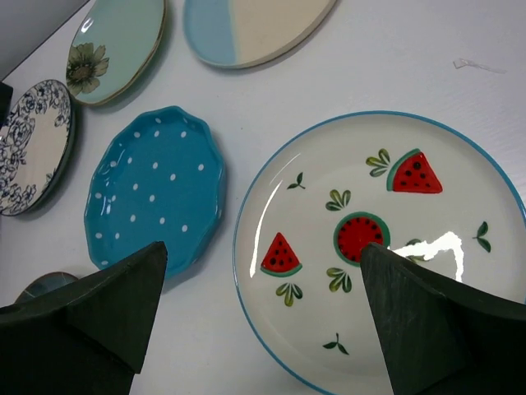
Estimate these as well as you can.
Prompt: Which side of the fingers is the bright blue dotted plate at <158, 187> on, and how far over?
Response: 5 in left

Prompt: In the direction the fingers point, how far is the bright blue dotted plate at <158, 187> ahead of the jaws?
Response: 6 in

